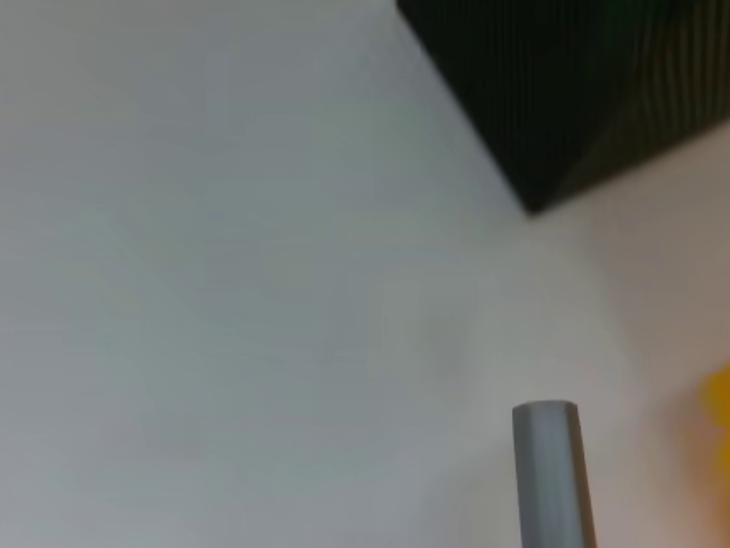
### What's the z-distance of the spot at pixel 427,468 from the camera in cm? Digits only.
24.3

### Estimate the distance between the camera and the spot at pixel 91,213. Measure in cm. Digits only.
25.1

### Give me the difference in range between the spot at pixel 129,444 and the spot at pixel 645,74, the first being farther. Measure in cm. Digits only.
3.7

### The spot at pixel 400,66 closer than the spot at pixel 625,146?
No

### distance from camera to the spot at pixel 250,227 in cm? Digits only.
25.6

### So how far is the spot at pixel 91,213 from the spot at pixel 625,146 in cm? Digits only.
12.9

